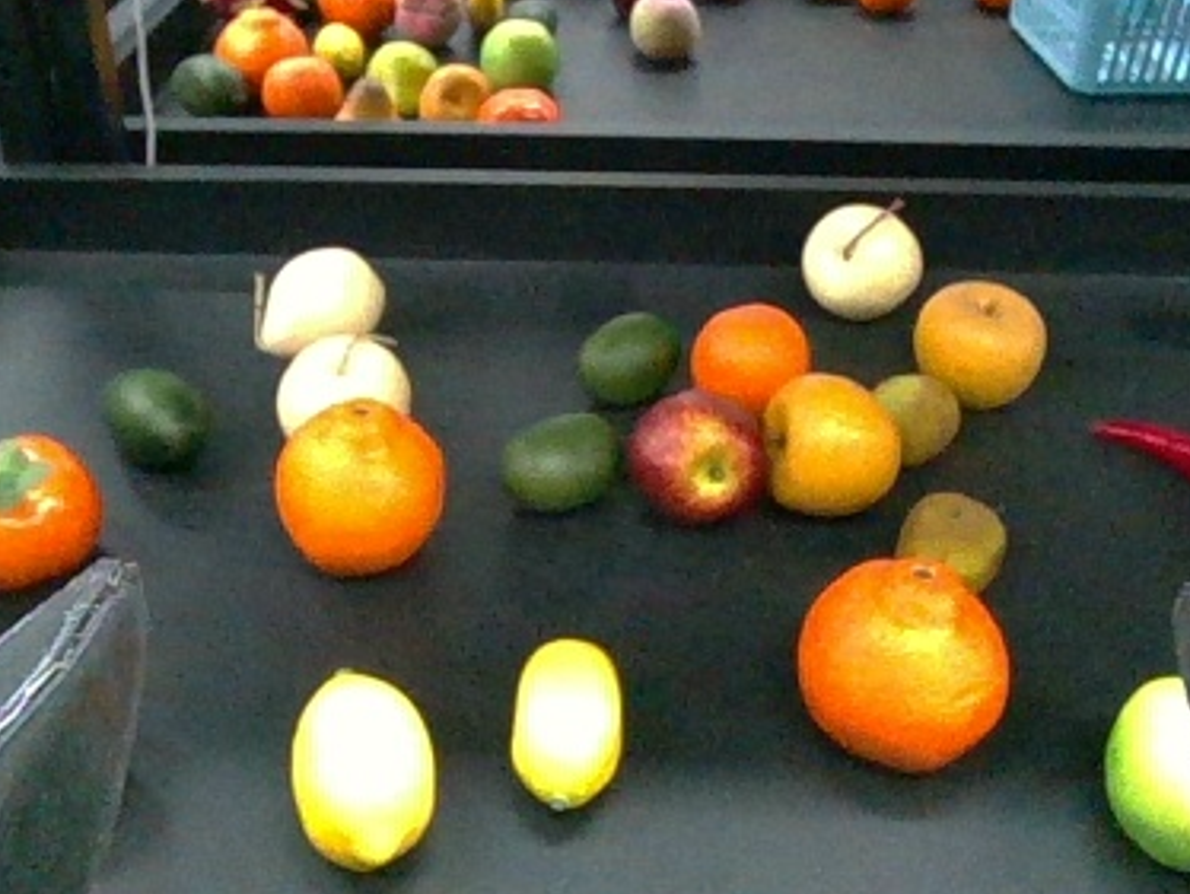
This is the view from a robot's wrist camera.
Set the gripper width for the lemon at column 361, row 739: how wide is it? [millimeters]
64 millimeters or so.
